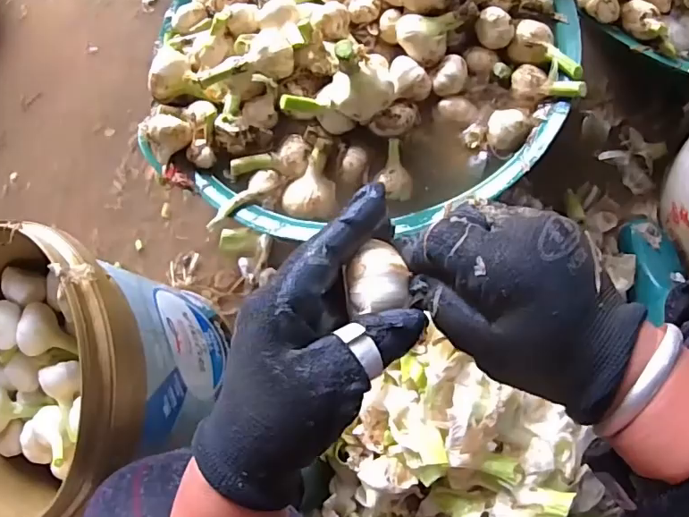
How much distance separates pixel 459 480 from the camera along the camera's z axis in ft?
1.843

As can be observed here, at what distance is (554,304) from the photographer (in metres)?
0.210

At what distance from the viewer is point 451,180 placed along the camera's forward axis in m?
0.603

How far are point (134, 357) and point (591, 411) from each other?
16.52 inches

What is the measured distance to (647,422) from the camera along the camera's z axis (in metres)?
0.203

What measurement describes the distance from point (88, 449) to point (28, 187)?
0.808 metres

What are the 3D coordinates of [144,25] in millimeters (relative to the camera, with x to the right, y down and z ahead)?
(-404, -475, 993)

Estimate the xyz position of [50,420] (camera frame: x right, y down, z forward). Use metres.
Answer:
(-0.339, 0.178, 0.545)

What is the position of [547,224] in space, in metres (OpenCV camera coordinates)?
(0.086, -0.015, 0.224)

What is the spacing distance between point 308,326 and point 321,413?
4.0cm

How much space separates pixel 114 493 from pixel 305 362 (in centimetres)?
20.6

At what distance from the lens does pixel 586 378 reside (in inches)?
8.21

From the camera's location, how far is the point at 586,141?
720 mm

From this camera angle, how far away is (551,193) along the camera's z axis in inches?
28.13

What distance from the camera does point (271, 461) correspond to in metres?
0.235

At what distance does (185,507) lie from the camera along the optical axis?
0.245 metres
